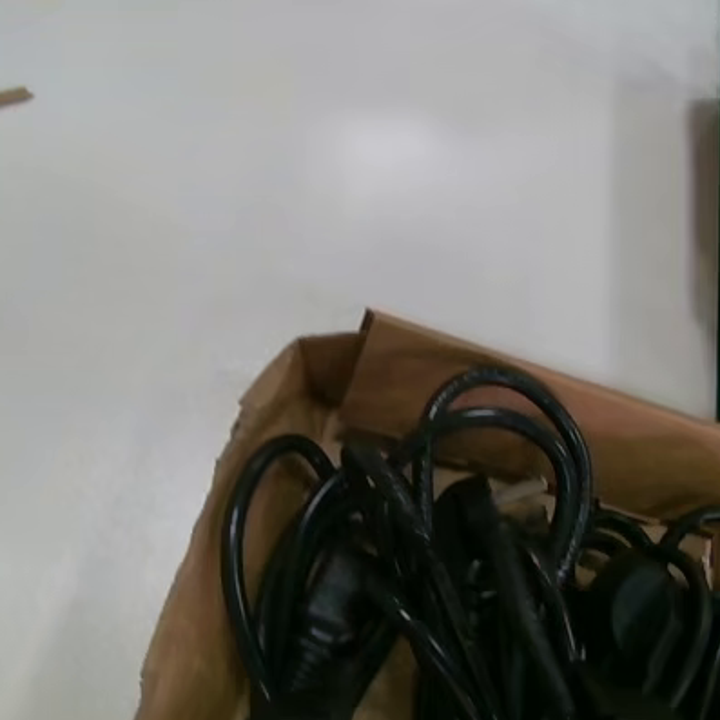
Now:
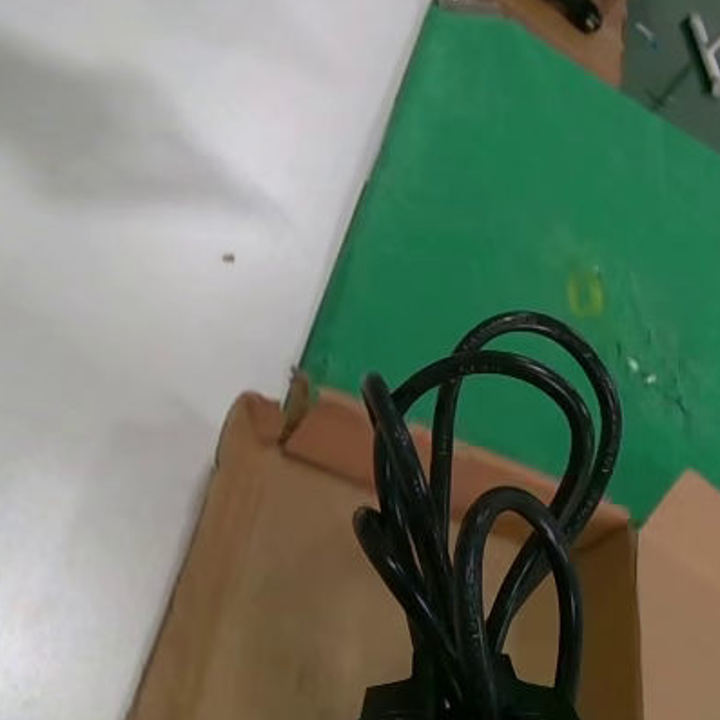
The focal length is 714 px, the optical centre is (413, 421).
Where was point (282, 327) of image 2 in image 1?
[701, 10]
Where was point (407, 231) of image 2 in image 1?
out of view
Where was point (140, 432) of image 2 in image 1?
[632, 85]
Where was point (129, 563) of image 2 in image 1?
[657, 168]
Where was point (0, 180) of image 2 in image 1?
out of view
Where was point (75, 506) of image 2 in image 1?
[609, 132]
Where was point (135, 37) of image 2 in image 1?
out of view
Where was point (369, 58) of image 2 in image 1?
out of view
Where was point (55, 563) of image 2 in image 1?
[611, 167]
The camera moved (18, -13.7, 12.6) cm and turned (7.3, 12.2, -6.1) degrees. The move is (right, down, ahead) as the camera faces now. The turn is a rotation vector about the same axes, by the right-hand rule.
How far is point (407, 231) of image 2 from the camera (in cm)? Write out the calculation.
In image 1: out of view, so can't triangulate
Depth by eye ≈ 46.2 cm
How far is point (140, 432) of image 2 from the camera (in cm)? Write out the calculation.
In image 1: (632, 85)
Lens distortion: small
Corrected for the turn = (632, 85) rotated by (-7.3, -12.2, 6.1) degrees = (494, 217)
Shift in x = 494 - 140 = 354 px
Pixels from centre = 494 - 413 = 81 px
Depth = (focal length * move right - pixels from centre * move ahead) / shift = (714 * 18 - 81 * 12.6) / 354 = (12852 - 1020.6) / 354 = 11831.4 / 354 = 33.4 cm
